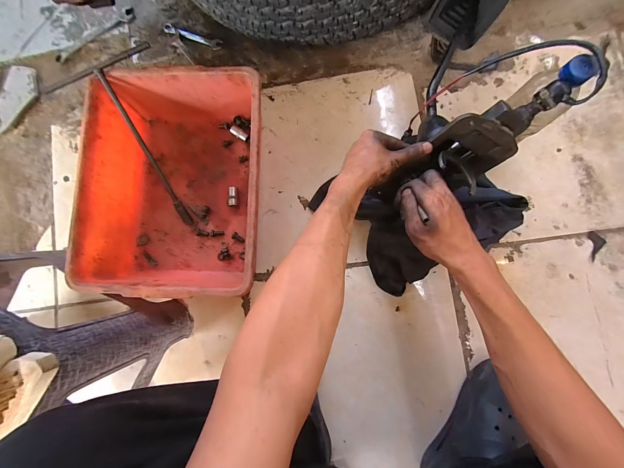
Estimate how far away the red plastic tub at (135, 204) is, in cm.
51.2
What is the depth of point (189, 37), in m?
0.588
